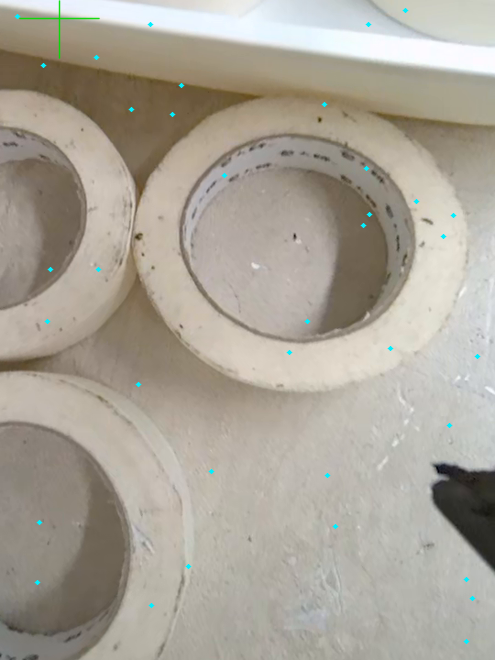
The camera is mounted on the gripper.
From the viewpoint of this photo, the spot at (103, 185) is 9.4 inches away.
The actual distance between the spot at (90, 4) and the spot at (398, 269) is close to 5.8 inches.
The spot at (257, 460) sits 10.6 inches from the camera.
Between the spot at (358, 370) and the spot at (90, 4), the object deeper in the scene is the spot at (358, 370).
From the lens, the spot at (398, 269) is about 9.9 inches away.
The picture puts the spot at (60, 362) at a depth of 10.7 inches.
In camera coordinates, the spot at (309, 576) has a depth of 10.5 inches.
